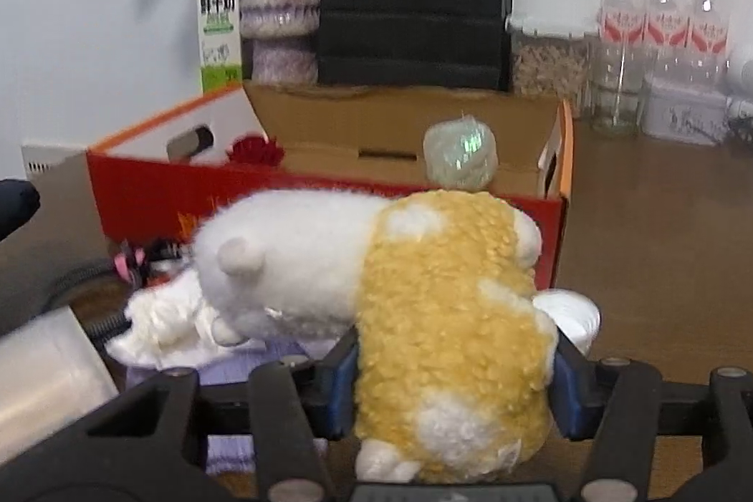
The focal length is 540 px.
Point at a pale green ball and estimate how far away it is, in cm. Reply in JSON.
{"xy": [460, 153], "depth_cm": 41.2}
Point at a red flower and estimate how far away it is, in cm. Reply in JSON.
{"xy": [254, 150], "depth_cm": 44.4}
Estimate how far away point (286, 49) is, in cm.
72.4
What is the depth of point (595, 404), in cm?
9.5
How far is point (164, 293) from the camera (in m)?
0.25
